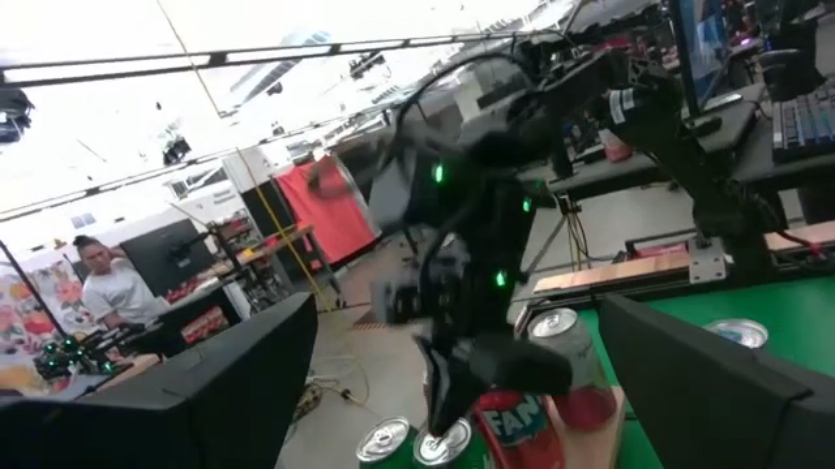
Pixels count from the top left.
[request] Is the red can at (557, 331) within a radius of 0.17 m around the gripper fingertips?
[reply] no
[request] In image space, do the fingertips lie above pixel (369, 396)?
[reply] yes
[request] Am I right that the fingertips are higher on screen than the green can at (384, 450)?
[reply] yes
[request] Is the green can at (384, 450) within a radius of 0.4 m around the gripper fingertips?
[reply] yes
